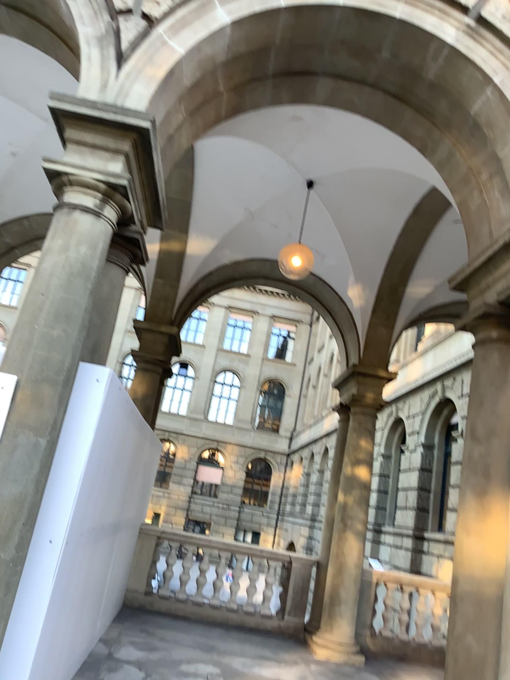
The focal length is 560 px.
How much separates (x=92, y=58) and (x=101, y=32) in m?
0.19

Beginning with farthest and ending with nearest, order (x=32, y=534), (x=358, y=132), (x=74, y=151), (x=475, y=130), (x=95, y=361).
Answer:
(x=358, y=132), (x=475, y=130), (x=95, y=361), (x=74, y=151), (x=32, y=534)

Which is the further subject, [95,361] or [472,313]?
[472,313]

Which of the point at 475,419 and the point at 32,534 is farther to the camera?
the point at 475,419

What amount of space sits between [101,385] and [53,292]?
0.66 meters

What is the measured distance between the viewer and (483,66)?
12.4 ft

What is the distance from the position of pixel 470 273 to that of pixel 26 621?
376 centimetres

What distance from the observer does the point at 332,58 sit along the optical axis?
4270 millimetres

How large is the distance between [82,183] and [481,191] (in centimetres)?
294

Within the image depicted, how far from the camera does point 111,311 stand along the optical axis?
3.90 m

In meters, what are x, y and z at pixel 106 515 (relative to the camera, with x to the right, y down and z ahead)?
(-1.18, 1.46, 4.52)

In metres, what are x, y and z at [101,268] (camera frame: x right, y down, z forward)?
(-1.01, -0.42, 3.71)

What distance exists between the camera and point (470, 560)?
11.9 ft

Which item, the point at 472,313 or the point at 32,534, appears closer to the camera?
the point at 32,534

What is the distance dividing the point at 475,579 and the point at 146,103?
3628mm

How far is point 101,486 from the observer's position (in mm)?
3971

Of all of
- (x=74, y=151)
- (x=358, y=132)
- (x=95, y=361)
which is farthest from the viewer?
(x=358, y=132)

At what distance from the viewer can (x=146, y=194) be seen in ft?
12.5

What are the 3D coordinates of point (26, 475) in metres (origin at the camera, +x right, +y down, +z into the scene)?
(-1.16, 0.73, 2.89)

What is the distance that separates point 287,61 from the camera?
4.27m

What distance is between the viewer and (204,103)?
4.30 metres

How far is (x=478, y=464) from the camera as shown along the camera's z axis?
3762mm

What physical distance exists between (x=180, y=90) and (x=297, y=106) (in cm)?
134
